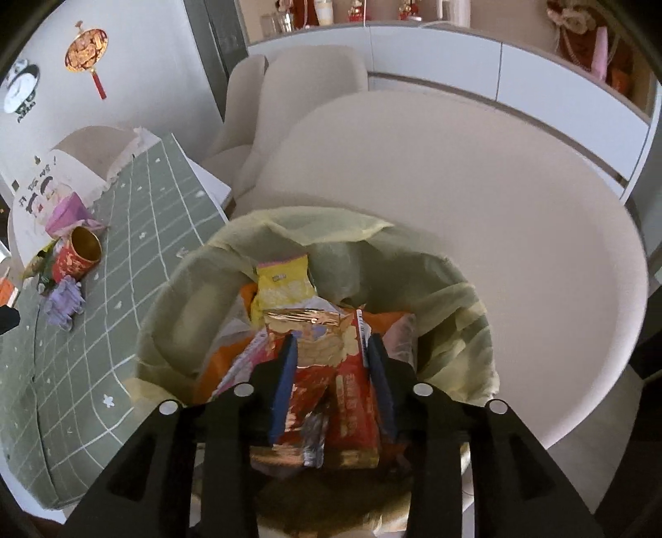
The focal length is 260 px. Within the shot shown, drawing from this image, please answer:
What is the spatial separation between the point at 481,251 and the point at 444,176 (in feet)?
0.186

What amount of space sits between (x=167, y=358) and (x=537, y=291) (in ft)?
0.831

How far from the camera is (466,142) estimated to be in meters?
0.133

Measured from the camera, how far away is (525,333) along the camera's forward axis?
0.142 meters

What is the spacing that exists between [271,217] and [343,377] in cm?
13.4

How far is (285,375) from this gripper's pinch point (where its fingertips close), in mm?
43

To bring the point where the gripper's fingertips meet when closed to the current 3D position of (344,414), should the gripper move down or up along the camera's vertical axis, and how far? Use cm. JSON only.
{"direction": "down", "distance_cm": 2.1}

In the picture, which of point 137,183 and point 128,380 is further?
point 137,183

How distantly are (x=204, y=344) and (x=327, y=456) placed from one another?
12.4 cm

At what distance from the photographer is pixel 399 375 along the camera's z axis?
0.283ft

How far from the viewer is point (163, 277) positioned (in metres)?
0.220

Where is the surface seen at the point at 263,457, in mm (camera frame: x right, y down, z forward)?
(-29, 77, 88)

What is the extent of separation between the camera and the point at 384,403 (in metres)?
0.081

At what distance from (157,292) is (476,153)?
29.1 cm

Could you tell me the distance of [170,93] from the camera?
132.1 centimetres

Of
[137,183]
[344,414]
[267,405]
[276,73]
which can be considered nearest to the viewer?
[267,405]

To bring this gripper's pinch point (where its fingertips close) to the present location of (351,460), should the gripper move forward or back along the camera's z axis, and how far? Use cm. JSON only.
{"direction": "back", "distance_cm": 4.2}

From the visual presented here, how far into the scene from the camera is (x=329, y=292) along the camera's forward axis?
199mm

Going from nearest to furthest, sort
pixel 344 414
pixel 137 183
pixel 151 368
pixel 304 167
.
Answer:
pixel 344 414, pixel 151 368, pixel 304 167, pixel 137 183

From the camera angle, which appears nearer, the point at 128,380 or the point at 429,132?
the point at 128,380

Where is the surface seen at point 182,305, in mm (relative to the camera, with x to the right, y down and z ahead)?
(-105, 19, 158)

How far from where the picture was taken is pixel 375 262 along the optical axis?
0.629 feet

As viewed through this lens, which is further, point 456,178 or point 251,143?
point 251,143

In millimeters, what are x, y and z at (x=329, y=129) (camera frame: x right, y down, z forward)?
(-1, -113, 172)

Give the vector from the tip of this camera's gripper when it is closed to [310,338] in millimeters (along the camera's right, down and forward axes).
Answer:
(-12, -5, 1)

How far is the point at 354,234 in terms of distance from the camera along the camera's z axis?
0.608 feet

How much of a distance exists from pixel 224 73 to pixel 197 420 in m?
1.974
